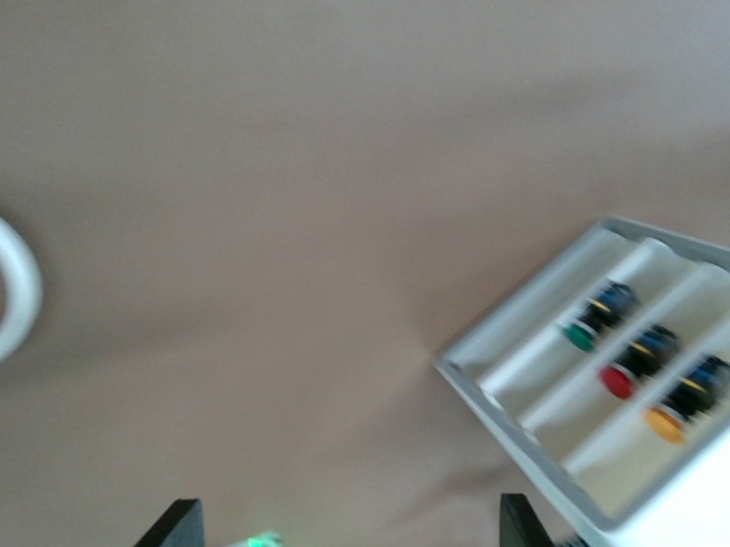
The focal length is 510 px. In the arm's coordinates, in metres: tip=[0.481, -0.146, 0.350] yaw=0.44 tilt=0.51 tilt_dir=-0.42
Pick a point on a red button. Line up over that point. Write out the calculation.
Red button: at (617, 380)
Where the gripper would land: (241, 225)
Gap right in the picture ≈ 0.309 m
Gap up in the picture ≈ -0.140 m
Picture right, in the arm's axes = (cos(yaw), sin(yaw)) = (cos(0.44), sin(0.44)) = (0.905, 0.426)
Picture up, in the arm's axes = (-sin(yaw), cos(yaw)) = (-0.426, 0.905)
Move = gap right × picture right + gap up × picture up = 0.309 × (0.905, 0.426) + (-0.140) × (-0.426, 0.905) = (0.339, 0.005) m
Goal = tip + move = (0.481, -0.146) + (0.339, 0.005) = (0.820, -0.141) m
Distance to move = √(0.339² + 0.005²) = 0.339 m
Already lined up (within 0.02 m)? 0.339 ≥ 0.02, so no
